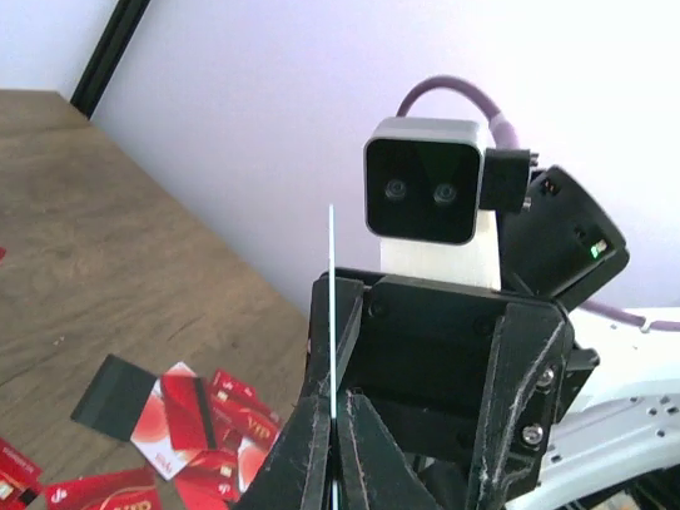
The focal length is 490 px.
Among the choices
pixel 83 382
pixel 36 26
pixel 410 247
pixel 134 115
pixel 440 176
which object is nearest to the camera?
pixel 440 176

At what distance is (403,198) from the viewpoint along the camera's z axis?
189 mm

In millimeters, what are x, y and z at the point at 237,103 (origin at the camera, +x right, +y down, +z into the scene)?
(-162, -239, 766)

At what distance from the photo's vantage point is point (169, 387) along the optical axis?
0.502 meters

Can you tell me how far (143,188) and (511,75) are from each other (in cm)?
55.3

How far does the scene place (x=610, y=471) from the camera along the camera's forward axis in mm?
423

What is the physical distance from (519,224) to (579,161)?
1.533ft

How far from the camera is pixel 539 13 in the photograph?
2.040 feet

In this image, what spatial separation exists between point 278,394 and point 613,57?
0.592 metres

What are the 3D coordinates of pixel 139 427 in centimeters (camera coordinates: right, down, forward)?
(-18.4, 15.9, 44.7)

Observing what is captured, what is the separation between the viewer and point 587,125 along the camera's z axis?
2.102ft

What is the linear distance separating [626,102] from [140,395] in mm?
665

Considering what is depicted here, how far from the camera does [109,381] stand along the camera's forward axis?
464mm

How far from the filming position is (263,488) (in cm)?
6.1

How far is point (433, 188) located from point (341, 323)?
0.061 metres

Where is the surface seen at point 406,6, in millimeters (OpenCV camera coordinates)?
(90, -339, 662)

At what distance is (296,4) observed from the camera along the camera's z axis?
70.3cm

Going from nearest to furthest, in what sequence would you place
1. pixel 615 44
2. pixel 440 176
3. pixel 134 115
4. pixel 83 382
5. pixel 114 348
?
pixel 440 176
pixel 83 382
pixel 114 348
pixel 615 44
pixel 134 115

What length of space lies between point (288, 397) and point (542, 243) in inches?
16.94

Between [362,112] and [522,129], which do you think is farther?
[362,112]

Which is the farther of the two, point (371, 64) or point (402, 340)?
point (371, 64)

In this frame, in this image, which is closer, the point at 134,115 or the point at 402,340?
the point at 402,340

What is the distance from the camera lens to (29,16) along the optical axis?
65.0 cm
